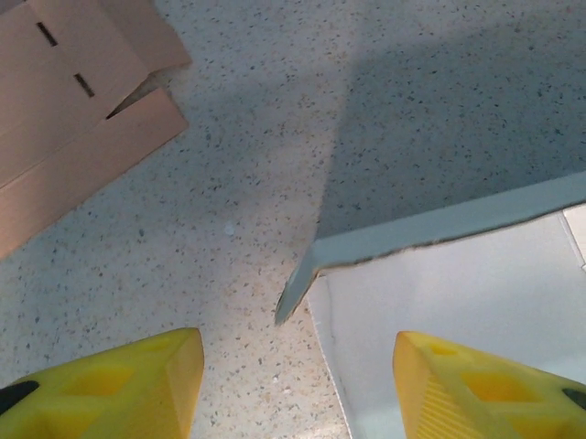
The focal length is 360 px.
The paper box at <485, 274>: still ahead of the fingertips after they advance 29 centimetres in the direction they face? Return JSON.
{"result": false}

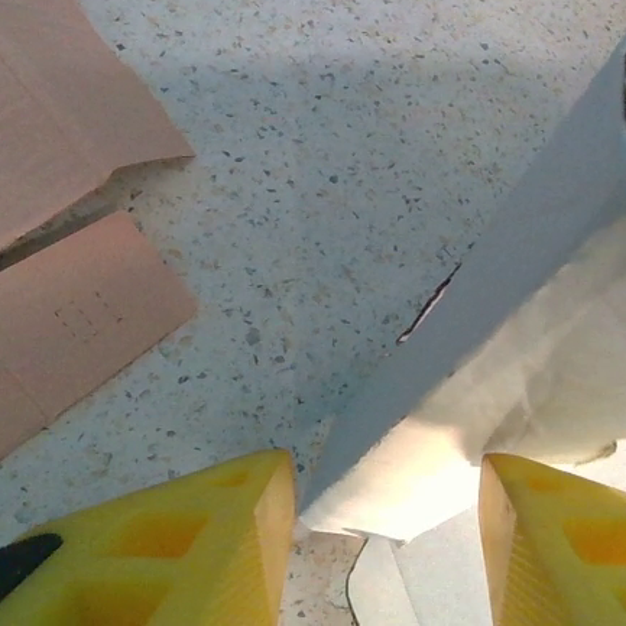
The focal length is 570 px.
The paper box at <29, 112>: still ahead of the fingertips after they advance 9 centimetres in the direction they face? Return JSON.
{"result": false}

